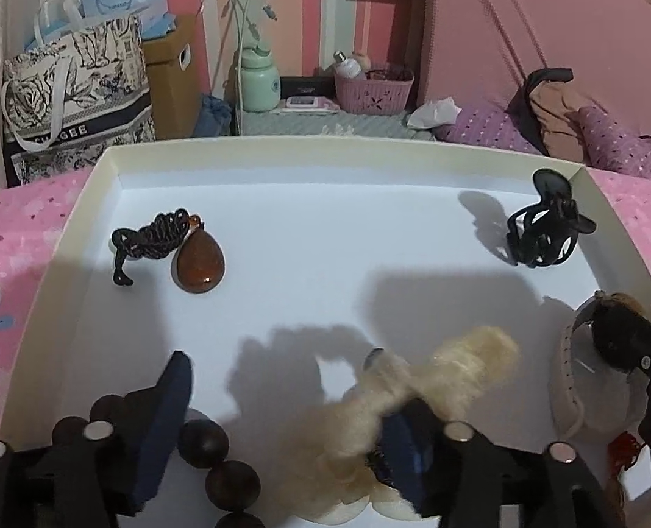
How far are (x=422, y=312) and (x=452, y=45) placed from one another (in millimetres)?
840

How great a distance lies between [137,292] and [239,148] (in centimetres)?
10.0

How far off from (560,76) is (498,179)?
930 millimetres

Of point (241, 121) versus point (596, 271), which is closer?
point (596, 271)

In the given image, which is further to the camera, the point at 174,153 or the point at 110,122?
the point at 110,122

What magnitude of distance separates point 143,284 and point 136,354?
4.0 centimetres

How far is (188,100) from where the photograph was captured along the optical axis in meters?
0.759

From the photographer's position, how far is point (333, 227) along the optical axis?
8.26 inches

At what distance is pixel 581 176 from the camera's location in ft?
0.759

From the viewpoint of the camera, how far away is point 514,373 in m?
0.164

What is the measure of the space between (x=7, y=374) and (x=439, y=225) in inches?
9.93

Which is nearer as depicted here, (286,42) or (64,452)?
(64,452)

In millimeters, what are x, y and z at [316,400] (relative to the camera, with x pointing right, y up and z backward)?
(-3, -57, -150)

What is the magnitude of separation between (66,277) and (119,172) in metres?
0.083

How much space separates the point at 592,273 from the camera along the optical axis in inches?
8.28

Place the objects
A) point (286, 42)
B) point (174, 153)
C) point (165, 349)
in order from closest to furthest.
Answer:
point (165, 349) → point (174, 153) → point (286, 42)

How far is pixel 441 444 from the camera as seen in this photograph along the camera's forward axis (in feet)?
0.253

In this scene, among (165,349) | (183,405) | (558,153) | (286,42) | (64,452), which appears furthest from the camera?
(286,42)

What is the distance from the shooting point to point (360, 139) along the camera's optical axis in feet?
0.693

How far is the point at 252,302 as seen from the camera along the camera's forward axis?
176mm

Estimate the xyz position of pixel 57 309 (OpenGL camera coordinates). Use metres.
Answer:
(-0.122, -0.021, -0.140)

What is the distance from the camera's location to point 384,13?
0.814 metres

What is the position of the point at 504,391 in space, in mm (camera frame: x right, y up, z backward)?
(87, -60, -158)
